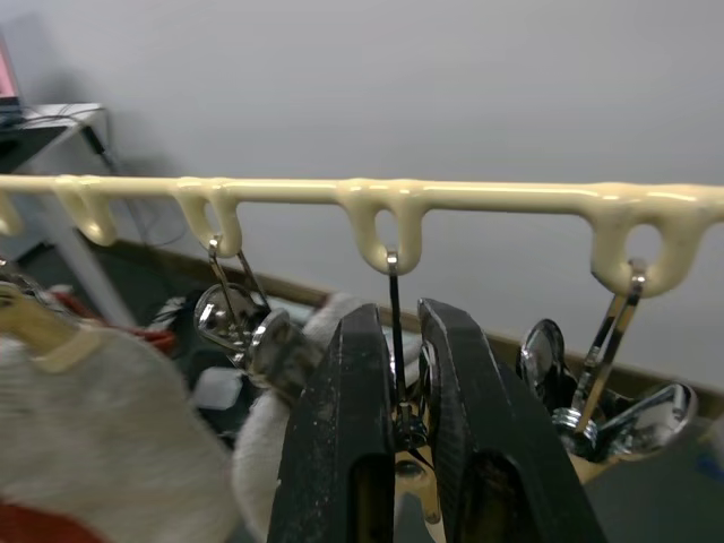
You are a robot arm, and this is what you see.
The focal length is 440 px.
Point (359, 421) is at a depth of 6.3 cm.
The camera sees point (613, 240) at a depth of 9.5 cm.
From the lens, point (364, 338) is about 7.9 cm away.
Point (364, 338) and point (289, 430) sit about 2.1 cm from each other.
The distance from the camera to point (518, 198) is 9.6 cm.
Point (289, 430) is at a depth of 6.8 cm.
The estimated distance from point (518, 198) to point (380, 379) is 5.2 cm.
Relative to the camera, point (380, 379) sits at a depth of 7.0 cm.
